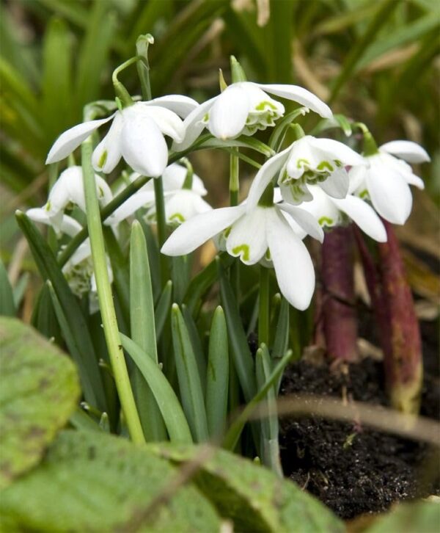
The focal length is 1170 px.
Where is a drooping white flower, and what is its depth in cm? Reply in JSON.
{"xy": [257, 244], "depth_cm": 28.6}
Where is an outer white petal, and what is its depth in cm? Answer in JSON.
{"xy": [290, 262], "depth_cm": 28.4}
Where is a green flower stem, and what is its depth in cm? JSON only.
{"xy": [108, 298], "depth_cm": 29.4}
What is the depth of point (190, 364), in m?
0.307
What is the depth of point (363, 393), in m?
0.390
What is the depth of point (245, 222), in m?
0.288
